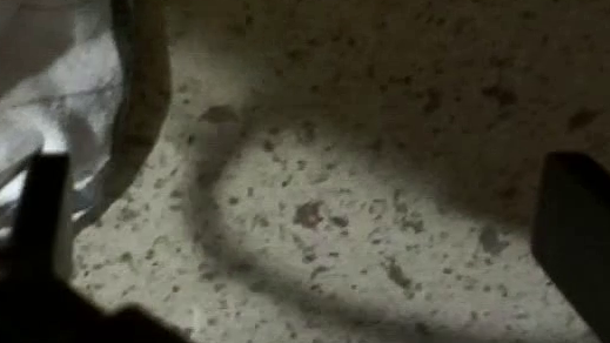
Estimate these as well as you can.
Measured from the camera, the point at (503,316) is 0.39 metres away.
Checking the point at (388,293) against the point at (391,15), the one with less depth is the point at (391,15).
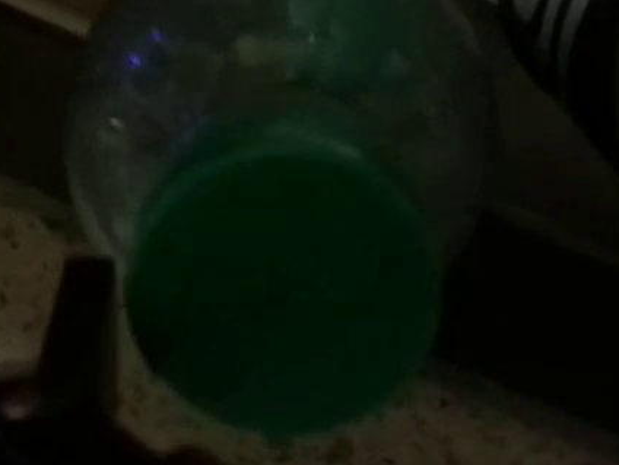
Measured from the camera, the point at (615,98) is 0.21 metres away.
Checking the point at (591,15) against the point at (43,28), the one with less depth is the point at (591,15).
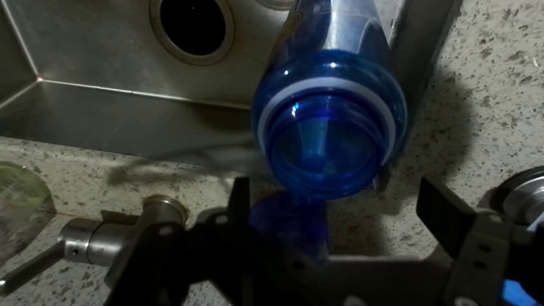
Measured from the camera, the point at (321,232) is 0.31 metres away.
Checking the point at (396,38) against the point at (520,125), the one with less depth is the point at (520,125).
